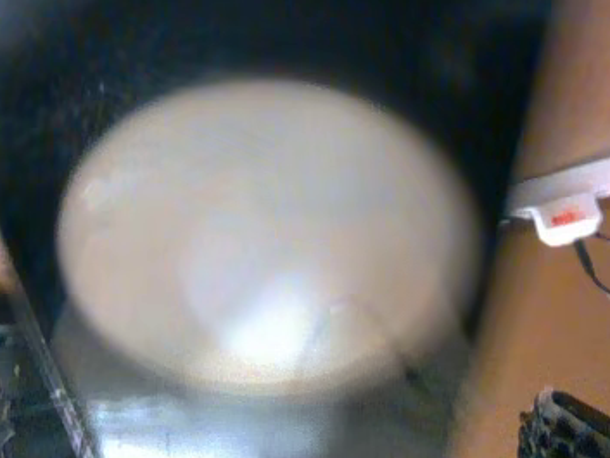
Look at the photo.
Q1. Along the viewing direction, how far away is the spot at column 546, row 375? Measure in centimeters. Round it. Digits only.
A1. 85

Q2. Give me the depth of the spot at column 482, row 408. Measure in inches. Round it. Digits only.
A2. 34

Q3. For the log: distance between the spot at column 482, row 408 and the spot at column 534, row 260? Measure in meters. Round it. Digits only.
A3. 0.24

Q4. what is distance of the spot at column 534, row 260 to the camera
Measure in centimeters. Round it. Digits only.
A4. 90

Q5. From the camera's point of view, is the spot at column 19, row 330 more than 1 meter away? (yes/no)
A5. no

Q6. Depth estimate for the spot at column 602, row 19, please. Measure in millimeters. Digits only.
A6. 234

